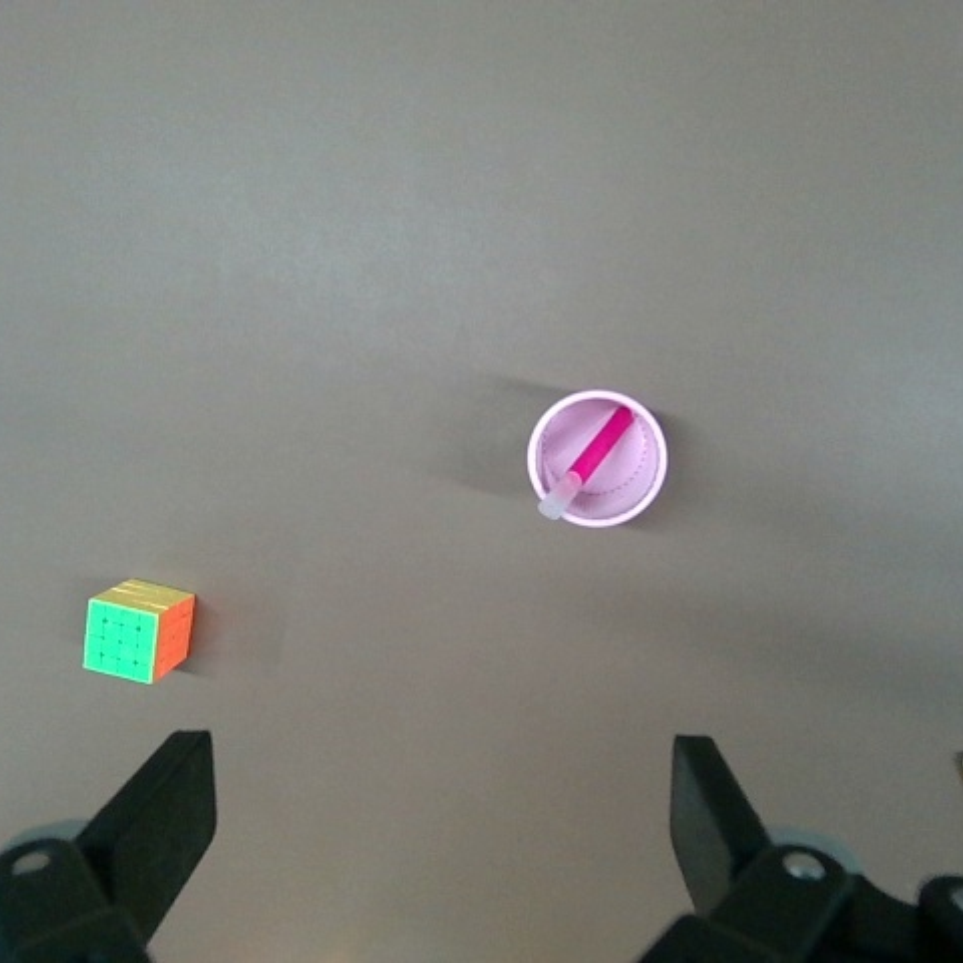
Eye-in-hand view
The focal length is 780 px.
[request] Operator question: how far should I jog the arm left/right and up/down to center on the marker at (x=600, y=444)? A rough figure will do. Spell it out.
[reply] Nine centimetres to the right / six centimetres up
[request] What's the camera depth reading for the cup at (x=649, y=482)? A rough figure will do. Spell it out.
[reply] Fifty-three centimetres
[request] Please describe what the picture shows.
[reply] Two dark gripper fingers reach over a plain grey surface holding a colourful puzzle cube and a pale pink cup with a pen-like object in it.
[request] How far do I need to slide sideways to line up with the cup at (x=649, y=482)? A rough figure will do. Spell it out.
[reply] Twelve centimetres to the right
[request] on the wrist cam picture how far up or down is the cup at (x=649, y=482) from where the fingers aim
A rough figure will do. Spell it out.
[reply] Four centimetres up
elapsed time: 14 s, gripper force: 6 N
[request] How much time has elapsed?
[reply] The elapsed time is 14 s.
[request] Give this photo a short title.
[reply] Puzzle cube and cup on a table
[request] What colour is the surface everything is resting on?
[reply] Grey
